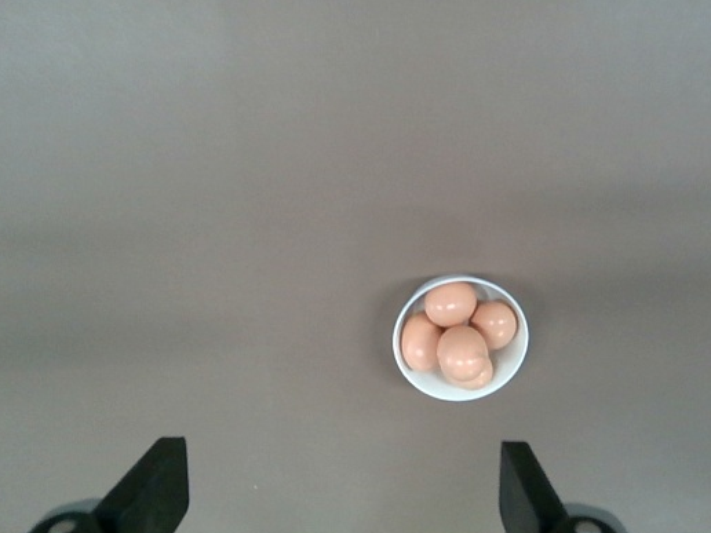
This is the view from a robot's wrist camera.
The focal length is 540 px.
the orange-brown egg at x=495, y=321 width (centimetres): 3.3
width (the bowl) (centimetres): 12.0
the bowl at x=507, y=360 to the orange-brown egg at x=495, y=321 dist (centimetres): 4.4
